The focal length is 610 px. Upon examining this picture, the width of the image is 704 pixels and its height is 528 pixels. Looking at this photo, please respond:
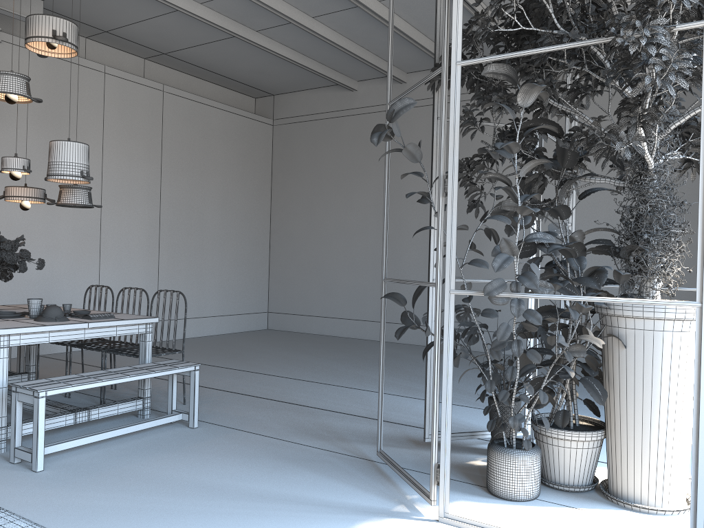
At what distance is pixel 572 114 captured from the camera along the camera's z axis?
360 centimetres

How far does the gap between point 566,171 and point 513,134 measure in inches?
16.8

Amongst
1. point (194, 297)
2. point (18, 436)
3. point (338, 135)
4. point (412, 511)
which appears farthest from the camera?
point (338, 135)

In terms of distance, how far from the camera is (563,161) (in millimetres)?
3550

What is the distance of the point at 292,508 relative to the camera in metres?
3.11

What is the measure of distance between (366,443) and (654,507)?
6.03ft

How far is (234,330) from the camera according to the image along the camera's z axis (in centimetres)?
1054

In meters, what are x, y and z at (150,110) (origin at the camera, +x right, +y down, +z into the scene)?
(-2.96, -2.26, 8.97)

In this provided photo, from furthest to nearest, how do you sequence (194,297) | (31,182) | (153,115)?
(194,297) → (153,115) → (31,182)

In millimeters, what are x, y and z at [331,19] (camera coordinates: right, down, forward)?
(-264, -3083, 7690)

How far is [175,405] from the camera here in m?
4.68

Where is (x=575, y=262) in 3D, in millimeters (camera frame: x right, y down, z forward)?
(1169, -5, 3195)

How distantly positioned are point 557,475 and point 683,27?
2387mm

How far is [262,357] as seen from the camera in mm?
7980

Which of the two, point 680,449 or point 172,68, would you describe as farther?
point 172,68

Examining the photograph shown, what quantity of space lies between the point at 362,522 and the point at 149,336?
2546 millimetres

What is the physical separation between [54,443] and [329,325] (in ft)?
22.7

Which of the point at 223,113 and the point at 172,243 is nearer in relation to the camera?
the point at 172,243

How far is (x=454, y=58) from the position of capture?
9.80ft

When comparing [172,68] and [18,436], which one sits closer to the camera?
[18,436]

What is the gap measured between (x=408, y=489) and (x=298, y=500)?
2.08 ft

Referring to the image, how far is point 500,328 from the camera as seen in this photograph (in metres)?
3.02

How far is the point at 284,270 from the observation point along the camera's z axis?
11.1 metres
